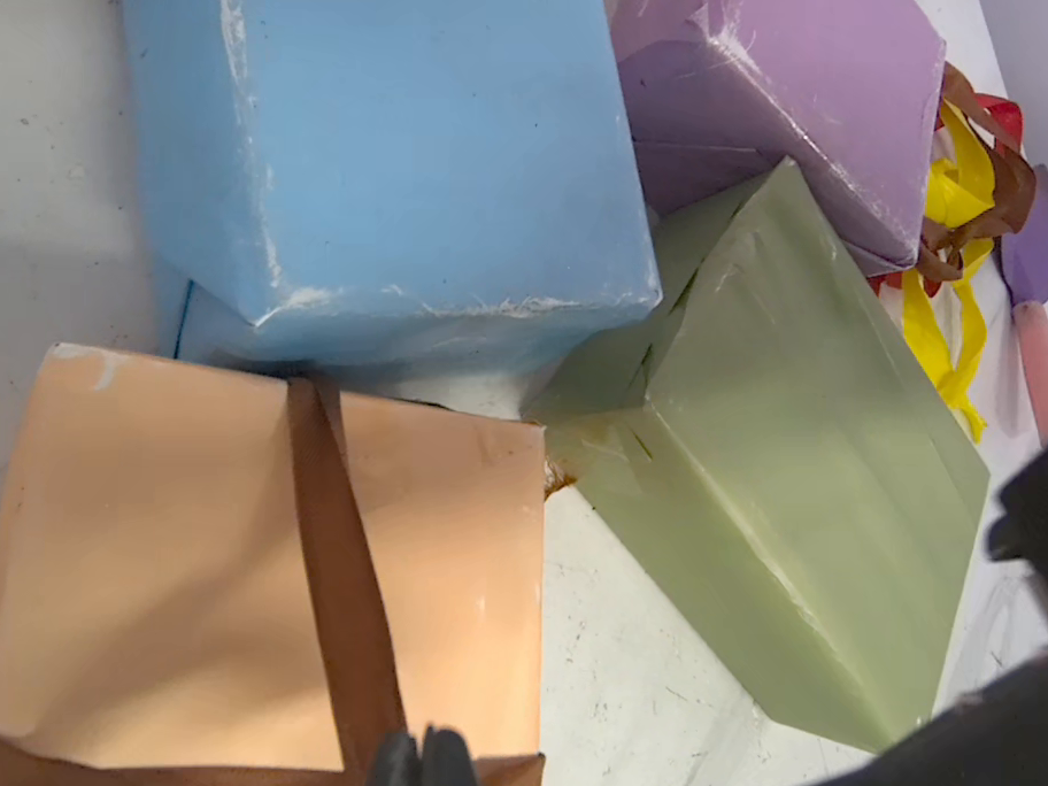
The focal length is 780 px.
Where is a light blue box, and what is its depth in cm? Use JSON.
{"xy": [384, 148], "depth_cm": 19.0}
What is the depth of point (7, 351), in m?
0.209
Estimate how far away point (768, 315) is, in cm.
27.5
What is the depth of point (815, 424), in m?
0.279
